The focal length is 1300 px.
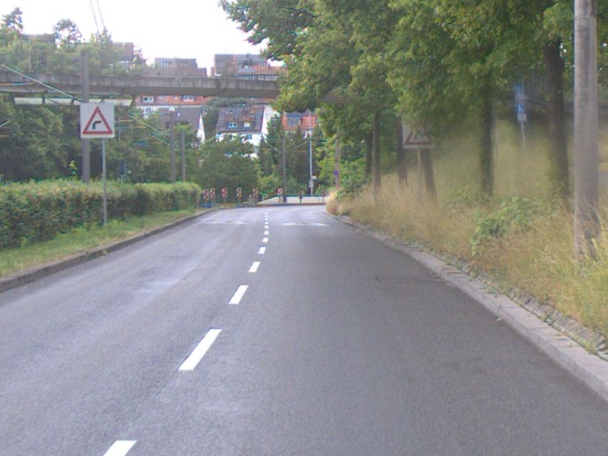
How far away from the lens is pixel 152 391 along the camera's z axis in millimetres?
9718

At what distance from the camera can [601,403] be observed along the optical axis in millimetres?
9182

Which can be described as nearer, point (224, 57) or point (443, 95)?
point (443, 95)

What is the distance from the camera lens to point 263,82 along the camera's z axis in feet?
177

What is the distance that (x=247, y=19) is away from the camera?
4386cm

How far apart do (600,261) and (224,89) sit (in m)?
41.6

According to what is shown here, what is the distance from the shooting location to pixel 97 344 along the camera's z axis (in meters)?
12.6

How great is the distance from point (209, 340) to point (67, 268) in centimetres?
1072

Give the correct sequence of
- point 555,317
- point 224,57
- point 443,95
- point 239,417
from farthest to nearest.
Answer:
point 224,57, point 443,95, point 555,317, point 239,417

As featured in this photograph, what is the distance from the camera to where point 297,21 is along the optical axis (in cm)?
4526

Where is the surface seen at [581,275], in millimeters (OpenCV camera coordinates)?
(3000, 494, 13925)

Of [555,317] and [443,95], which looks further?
[443,95]

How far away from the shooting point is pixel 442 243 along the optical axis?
26.2 metres

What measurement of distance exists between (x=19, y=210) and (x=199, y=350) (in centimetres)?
1770

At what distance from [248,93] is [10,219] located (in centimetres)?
2867

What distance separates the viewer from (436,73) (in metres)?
30.1

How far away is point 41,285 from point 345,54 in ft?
69.7

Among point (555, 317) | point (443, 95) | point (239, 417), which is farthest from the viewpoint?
point (443, 95)

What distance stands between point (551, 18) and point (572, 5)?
1.62 feet

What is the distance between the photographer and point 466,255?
22.4 m

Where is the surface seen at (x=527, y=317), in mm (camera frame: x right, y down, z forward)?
(2446, 924, 14114)

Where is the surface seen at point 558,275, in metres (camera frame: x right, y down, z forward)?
(2.98, 0.53, 15.09)
